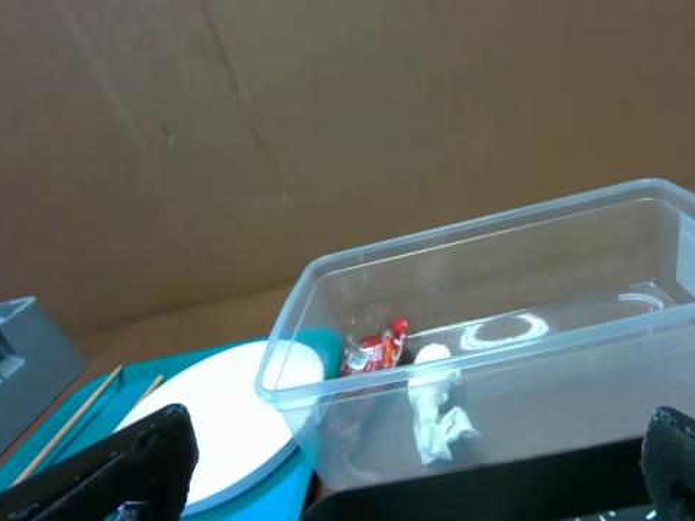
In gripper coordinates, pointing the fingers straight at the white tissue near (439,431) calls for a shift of 0.013 m to the right and 0.147 m down.
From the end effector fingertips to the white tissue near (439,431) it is 0.209 m.
